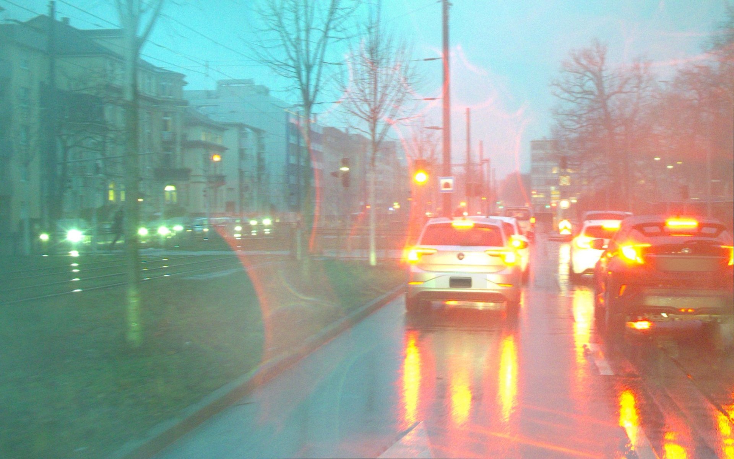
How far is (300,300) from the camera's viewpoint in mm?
20922

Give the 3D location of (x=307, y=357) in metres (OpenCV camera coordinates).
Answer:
(-0.58, 1.33, 13.23)

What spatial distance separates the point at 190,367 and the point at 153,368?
40 centimetres

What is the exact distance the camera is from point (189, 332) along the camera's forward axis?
1540 centimetres

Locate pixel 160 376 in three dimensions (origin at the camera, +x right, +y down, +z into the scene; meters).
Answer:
(-1.74, 1.29, 11.21)

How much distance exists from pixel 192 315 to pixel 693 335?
6.78 metres

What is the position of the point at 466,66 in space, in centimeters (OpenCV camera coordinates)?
(382, -589, 4912)

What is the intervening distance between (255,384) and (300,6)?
1261cm

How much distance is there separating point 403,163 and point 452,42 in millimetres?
4882

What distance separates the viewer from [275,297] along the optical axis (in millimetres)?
21717

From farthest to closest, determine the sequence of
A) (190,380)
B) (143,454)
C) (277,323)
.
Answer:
(277,323) → (190,380) → (143,454)

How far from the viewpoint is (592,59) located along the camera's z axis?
68.1 metres

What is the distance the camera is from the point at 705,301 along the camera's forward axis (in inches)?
600

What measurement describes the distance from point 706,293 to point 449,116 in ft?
114

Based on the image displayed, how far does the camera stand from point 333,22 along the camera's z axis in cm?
2254

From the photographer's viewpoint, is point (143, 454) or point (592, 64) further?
point (592, 64)

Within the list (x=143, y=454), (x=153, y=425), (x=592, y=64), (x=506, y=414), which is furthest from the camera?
(x=592, y=64)

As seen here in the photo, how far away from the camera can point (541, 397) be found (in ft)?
61.1

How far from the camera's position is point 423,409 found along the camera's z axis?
18737mm

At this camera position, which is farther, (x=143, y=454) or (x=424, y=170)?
(x=424, y=170)

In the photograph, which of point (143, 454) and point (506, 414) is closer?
point (143, 454)

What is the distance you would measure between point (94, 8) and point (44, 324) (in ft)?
16.4

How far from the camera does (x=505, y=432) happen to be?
60.9ft
